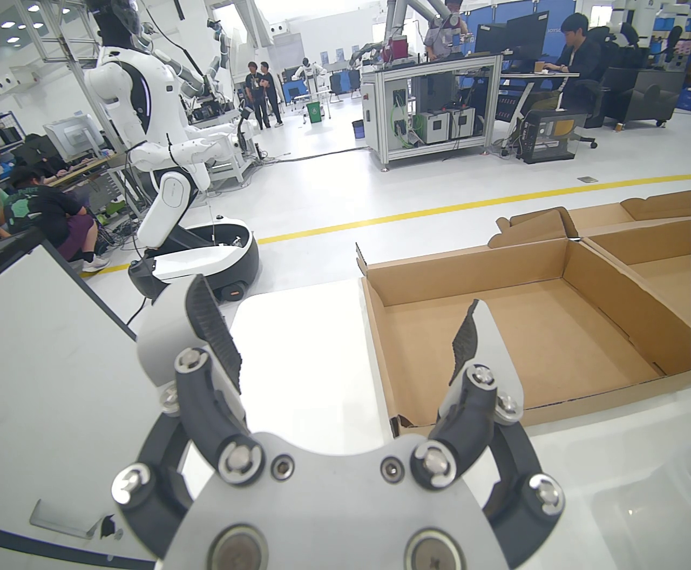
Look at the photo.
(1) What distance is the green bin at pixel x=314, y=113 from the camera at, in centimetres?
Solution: 567.3 centimetres
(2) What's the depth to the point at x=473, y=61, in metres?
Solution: 2.349 metres
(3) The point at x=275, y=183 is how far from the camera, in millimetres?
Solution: 3193 millimetres
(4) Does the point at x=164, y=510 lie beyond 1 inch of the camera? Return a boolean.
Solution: true
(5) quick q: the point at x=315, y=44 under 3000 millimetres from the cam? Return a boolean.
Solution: false
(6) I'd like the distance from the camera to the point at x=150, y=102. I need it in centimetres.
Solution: 103.4 centimetres
